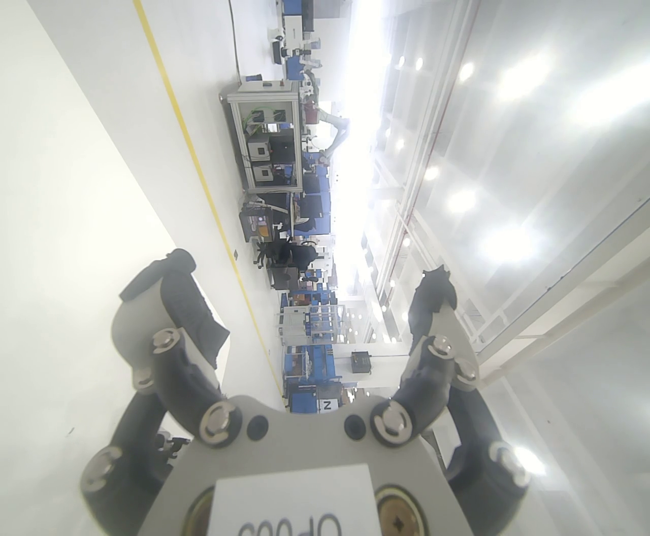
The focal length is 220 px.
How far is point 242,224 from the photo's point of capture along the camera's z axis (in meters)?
3.239

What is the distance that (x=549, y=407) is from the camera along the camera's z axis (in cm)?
405.6

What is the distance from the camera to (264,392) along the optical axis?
4165 mm

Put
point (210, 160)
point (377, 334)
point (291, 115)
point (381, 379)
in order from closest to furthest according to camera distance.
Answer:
point (210, 160) < point (291, 115) < point (381, 379) < point (377, 334)

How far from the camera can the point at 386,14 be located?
5.648m

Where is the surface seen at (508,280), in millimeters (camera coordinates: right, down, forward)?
(3802, 273, 4412)

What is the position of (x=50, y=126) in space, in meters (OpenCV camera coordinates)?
(-0.346, -0.184, 0.299)

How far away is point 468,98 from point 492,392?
656.5cm

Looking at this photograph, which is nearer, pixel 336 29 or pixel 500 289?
pixel 500 289

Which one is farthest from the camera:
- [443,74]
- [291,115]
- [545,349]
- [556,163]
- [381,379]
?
[381,379]

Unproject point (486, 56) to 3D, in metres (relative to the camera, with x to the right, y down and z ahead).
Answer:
(3.500, -4.219, 4.558)

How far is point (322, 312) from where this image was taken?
257.61 inches

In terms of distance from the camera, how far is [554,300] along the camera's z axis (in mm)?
3497

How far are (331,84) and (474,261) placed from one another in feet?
18.644

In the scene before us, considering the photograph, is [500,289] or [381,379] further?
[381,379]

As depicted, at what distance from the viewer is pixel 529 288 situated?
13.322 feet

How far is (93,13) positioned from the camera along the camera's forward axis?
111.5 cm

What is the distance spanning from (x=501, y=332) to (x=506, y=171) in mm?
3085

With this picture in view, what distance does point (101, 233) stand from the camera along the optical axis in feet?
1.211

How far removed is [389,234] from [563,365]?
4788 mm

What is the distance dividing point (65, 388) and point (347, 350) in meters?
7.338

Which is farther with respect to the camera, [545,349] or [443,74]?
[443,74]

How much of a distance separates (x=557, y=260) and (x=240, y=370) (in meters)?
5.137
